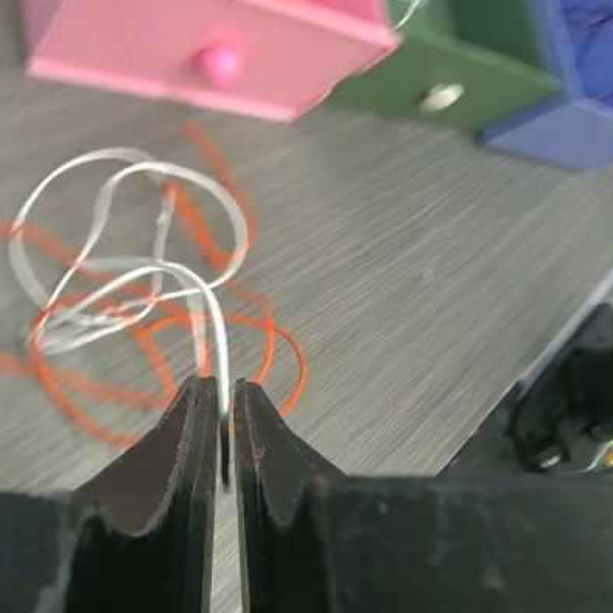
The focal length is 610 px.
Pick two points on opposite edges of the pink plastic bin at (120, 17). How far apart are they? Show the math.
Actual span ≈ 16.3 cm
Edges: (25, 31), (392, 31)
Span in the image = 392 - 25 = 367 px
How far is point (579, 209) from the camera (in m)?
0.527
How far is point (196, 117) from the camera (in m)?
0.299
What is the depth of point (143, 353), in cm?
25.3
